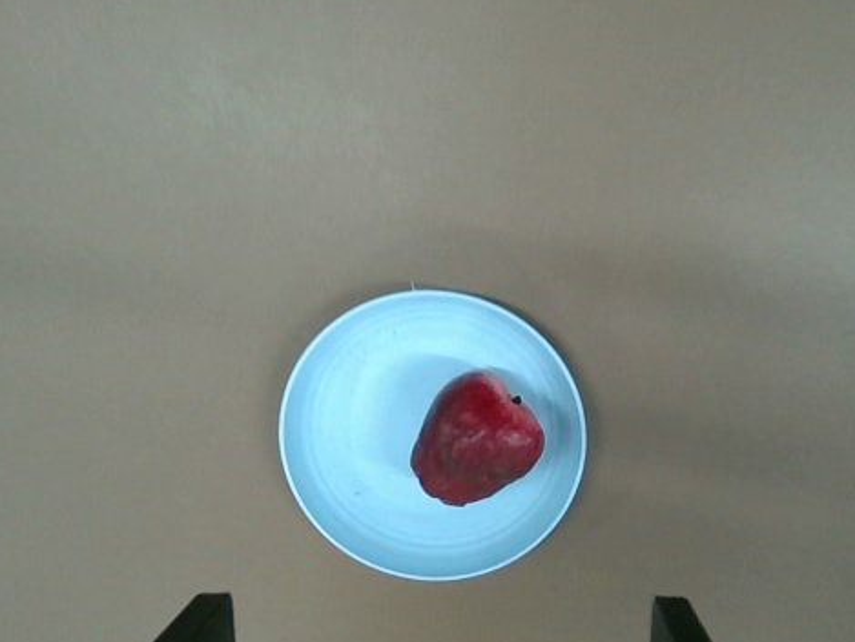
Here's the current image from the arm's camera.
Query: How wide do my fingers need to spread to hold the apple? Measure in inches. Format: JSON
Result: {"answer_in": 3.0}
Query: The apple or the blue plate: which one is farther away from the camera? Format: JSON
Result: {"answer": "blue plate"}
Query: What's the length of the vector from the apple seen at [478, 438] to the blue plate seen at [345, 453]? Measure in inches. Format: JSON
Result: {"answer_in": 5.3}
